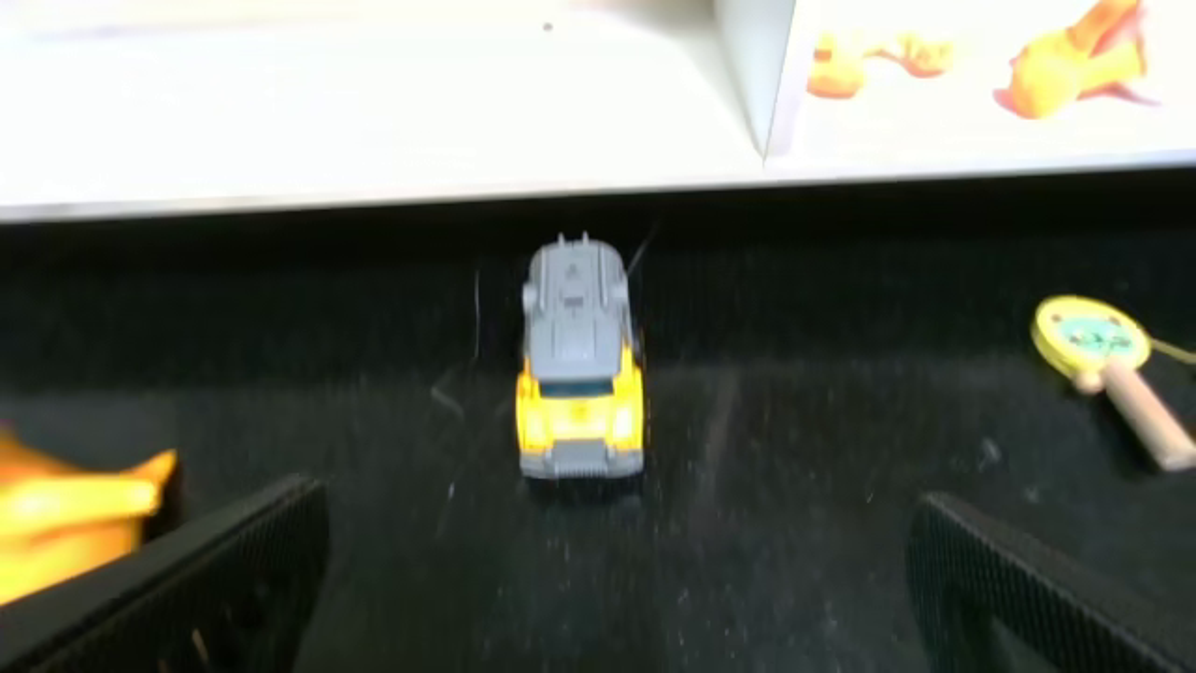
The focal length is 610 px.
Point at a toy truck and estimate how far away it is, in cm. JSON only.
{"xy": [580, 389], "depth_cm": 26.2}
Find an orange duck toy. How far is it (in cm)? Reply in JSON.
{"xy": [71, 511], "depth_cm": 22.1}
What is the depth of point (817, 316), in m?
0.354
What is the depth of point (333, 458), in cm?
30.8
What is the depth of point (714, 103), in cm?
33.8
